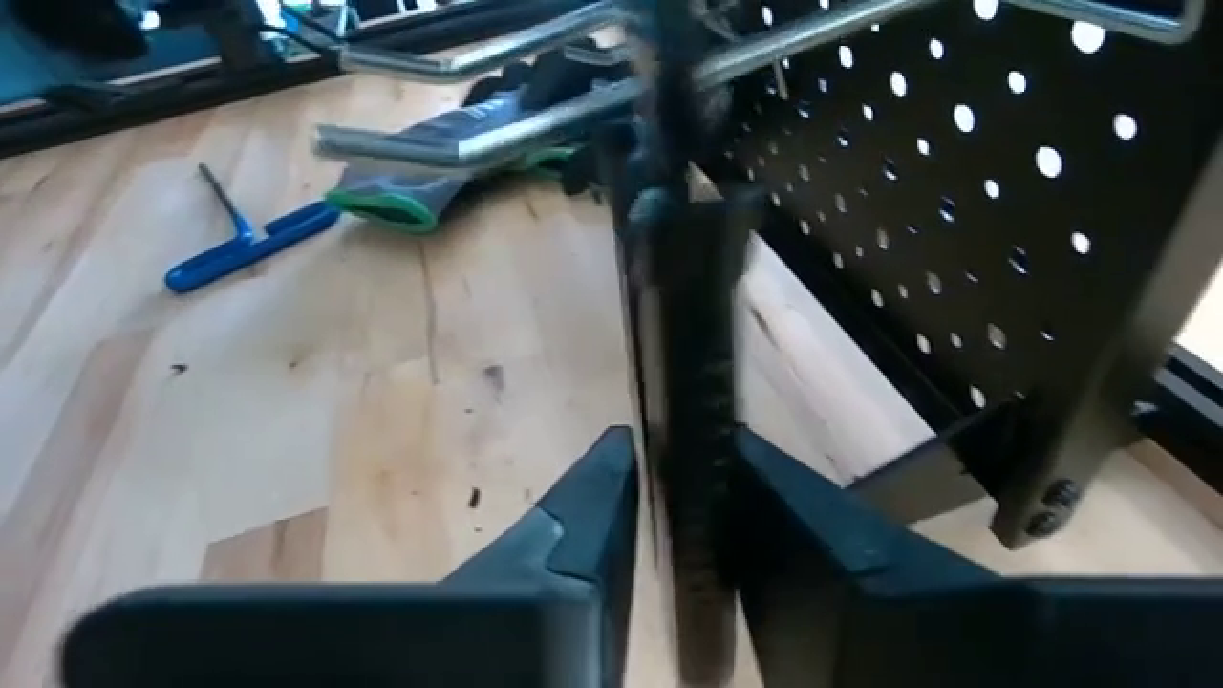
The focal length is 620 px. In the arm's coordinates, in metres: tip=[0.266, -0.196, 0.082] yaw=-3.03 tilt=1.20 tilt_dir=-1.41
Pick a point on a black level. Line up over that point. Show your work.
Black level: pixel (673, 383)
Where the gripper would land: (682, 451)
Offset right in the image: about -0.001 m
Offset up in the image: about -0.016 m (as if seen from straight overhead; perspective puts the point's pixel above the landing spot)
Image right, in the arm's axes = (cos(yaw), sin(yaw)) = (cos(-3.03), sin(-3.03)) = (-0.994, -0.111)
Image up, in the arm's axes = (-sin(yaw), cos(yaw)) = (0.111, -0.994)
Move = offset right * image right + offset up * image up = -0.001 * (-0.994, -0.111) + (-0.016) * (0.111, -0.994) = (-0.001, 0.016) m
Goal = tip + move = (0.266, -0.196) + (-0.001, 0.016) = (0.265, -0.180) m
Length of the move = sqrt((-0.001)^2 + 0.016^2) = 0.016 m
Lined up to begin with (within 0.02 m)? 0.016 < 0.02, so yes
